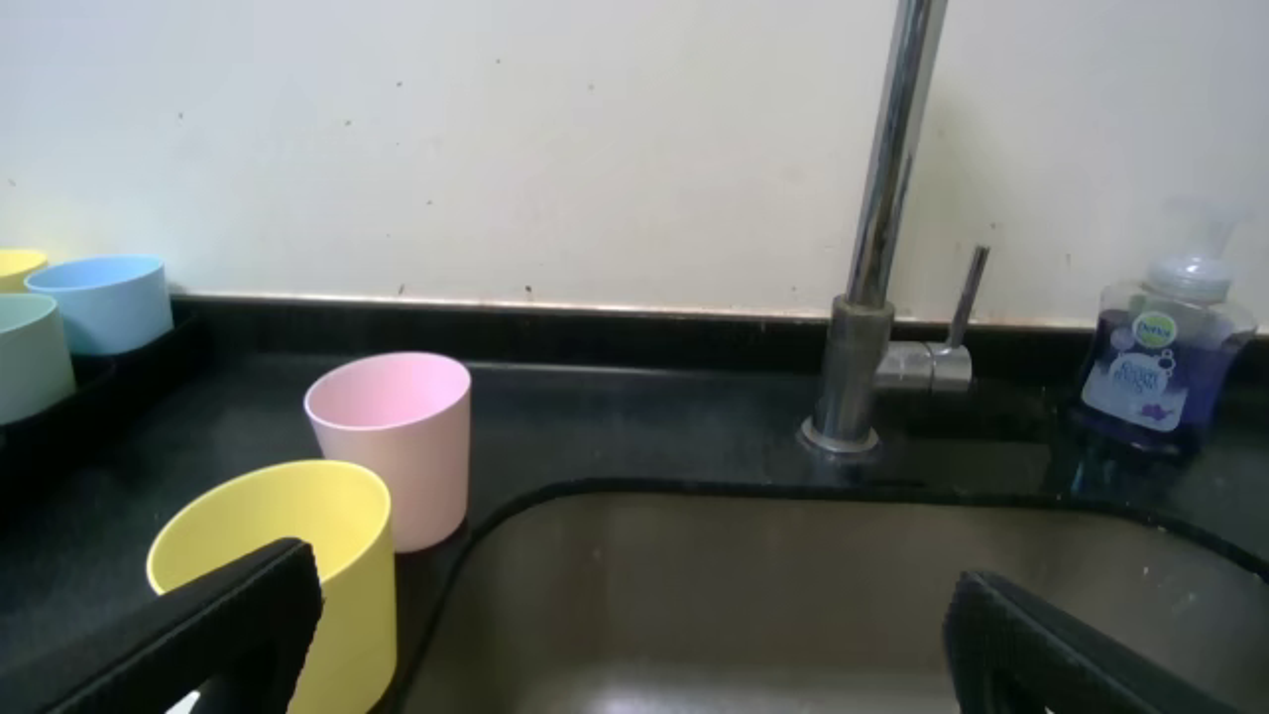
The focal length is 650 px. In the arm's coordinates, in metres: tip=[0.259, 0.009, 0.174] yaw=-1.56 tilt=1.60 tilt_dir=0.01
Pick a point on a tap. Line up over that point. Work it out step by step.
Tap: at (883, 199)
Spot straight below the gripper: below the picture
Offset right in the picture ≈ 0.135 m
Offset up in the picture ≈ 0.295 m
Picture right, in the arm's axes = (cos(yaw), sin(yaw)) = (cos(-1.56), sin(-1.56)) = (0.011, -1.000)
Picture up, in the arm's axes = (-sin(yaw), cos(yaw)) = (1.000, 0.011)
Move = offset right × picture right + offset up × picture up = 0.135 × (0.011, -1.000) + 0.295 × (1.000, 0.011) = (0.296, -0.132) m
Goal = tip + move = (0.259, 0.009) + (0.296, -0.132) = (0.555, -0.123) m
Distance to move = √(0.296² + (-0.132)²) = 0.324 m
Lined up before the move (within 0.02 m)? 0.324 ≥ 0.02, so no
